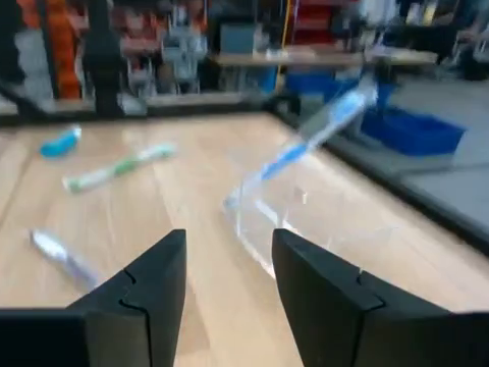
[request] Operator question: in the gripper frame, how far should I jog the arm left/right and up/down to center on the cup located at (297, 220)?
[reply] 4.2 inches right; 4.7 inches down
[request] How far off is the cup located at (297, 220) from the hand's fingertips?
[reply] 11.8 inches
